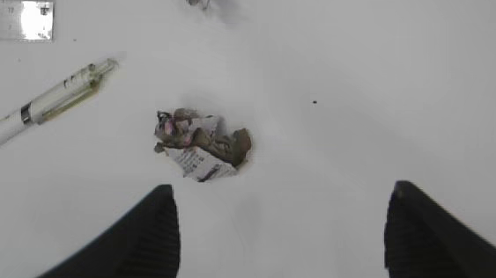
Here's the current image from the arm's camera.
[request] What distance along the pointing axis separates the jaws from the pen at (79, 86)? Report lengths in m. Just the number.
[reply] 0.144
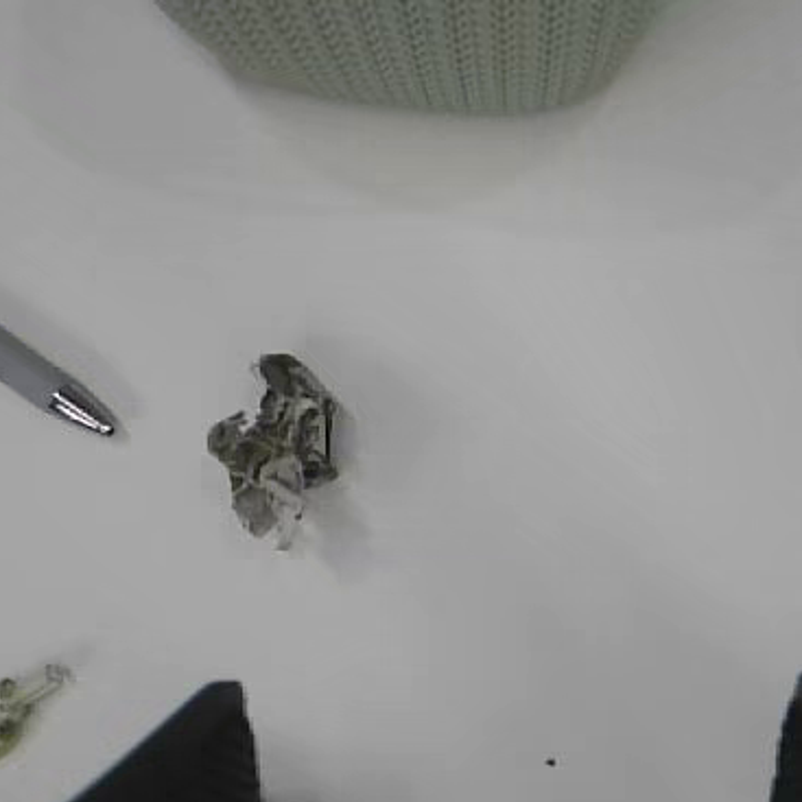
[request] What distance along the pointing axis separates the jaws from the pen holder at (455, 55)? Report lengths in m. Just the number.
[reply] 0.176
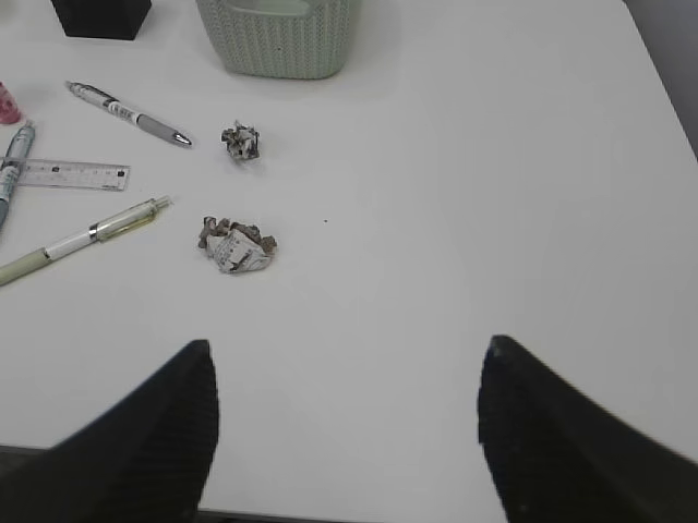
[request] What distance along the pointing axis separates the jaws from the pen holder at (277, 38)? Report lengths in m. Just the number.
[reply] 0.411
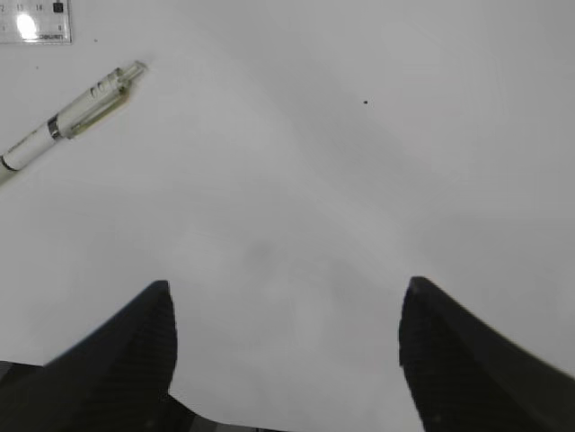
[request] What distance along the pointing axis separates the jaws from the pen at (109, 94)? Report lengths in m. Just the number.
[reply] 0.146
